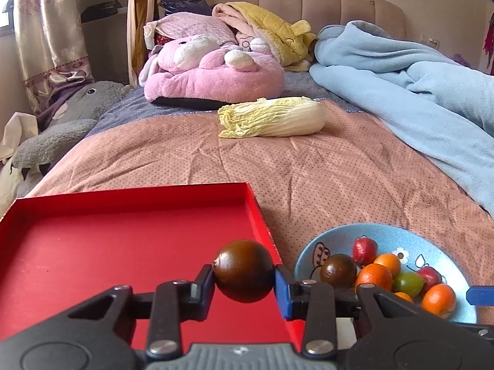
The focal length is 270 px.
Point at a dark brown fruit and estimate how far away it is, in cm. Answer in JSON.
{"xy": [242, 265], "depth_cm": 13.9}
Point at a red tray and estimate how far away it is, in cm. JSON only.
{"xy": [55, 251], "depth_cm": 25.4}
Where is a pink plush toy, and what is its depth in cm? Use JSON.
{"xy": [189, 68], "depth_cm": 60.0}
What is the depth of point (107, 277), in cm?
23.9
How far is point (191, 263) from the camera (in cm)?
26.4
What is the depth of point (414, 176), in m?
0.411
